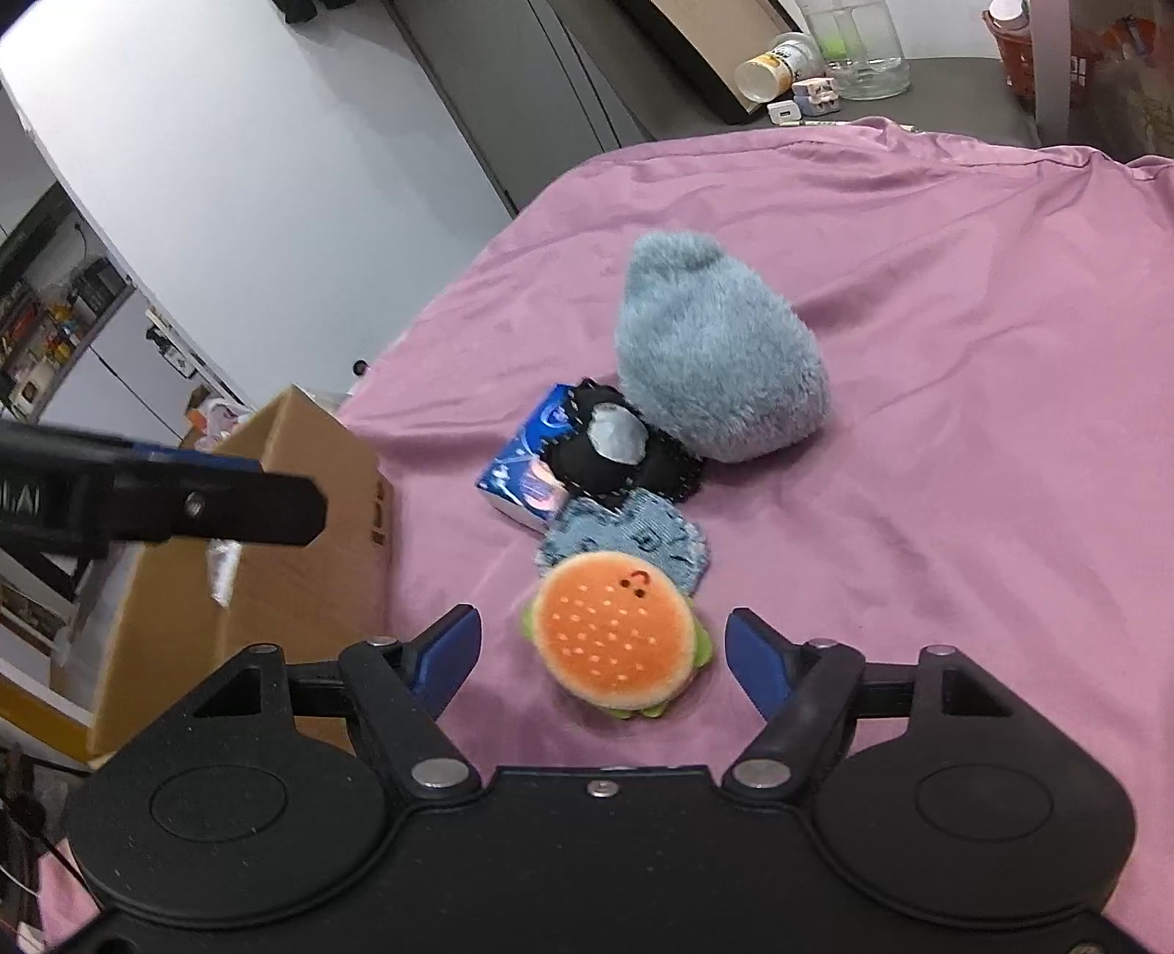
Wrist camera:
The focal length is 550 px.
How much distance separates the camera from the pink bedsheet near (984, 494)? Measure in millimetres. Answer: 164 mm
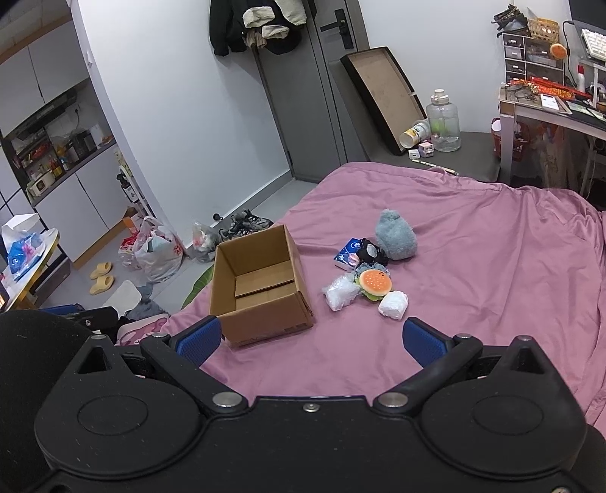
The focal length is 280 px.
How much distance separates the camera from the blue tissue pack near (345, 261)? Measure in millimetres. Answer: 565 mm
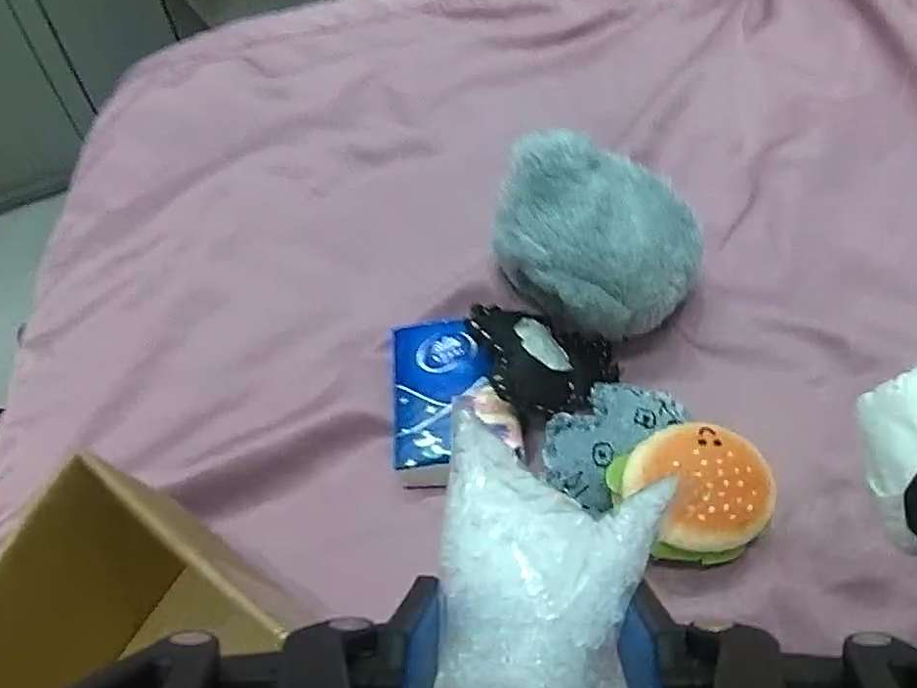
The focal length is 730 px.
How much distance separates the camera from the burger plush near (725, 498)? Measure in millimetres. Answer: 258 mm
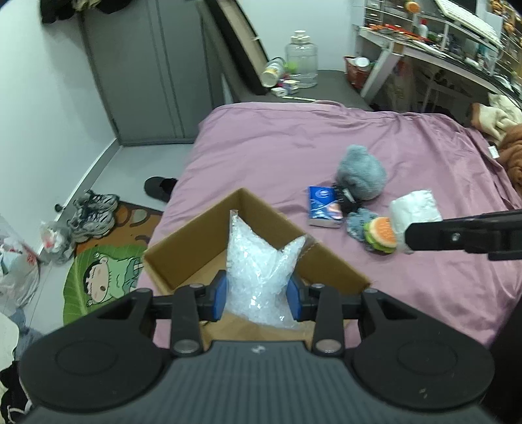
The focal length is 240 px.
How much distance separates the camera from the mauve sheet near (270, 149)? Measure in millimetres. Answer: 501 mm
